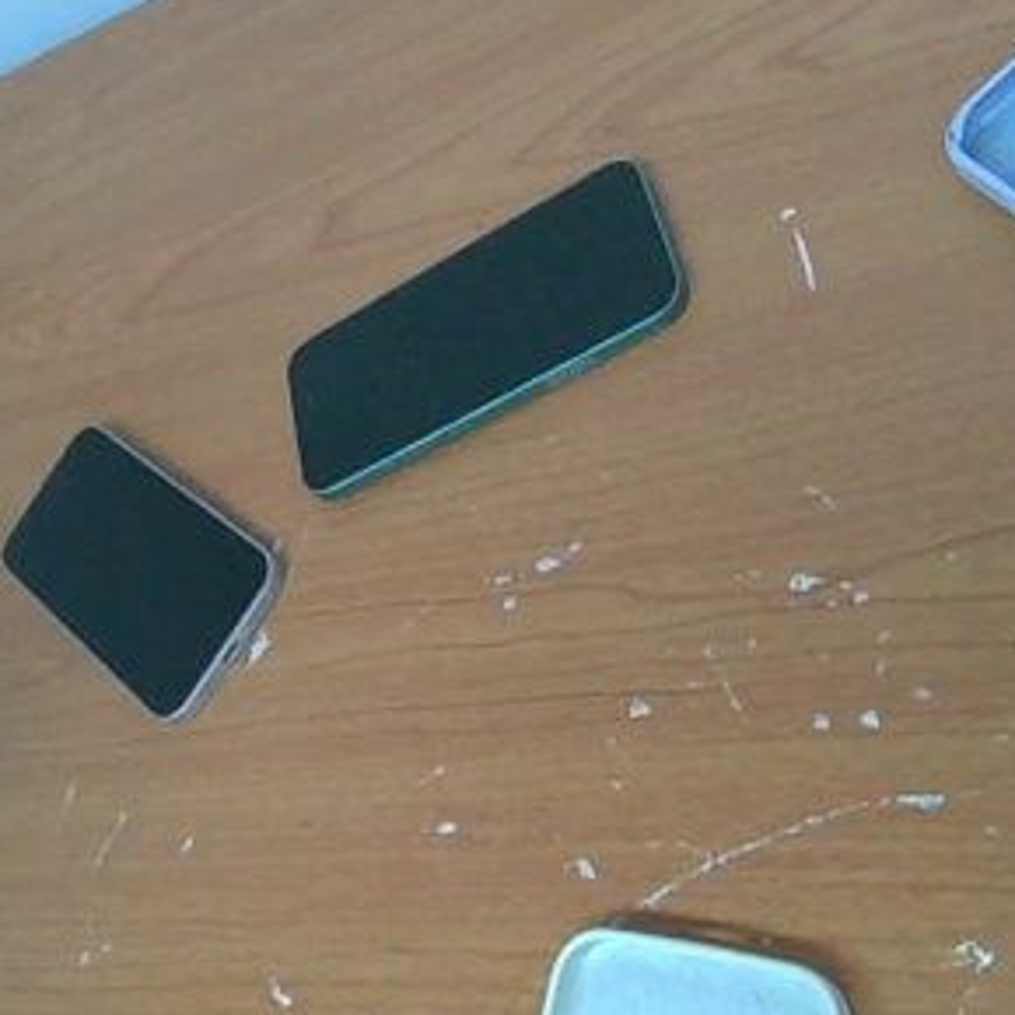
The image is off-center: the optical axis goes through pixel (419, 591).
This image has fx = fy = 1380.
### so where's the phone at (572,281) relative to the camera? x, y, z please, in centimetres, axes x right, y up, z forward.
5.0, 10.2, 44.9

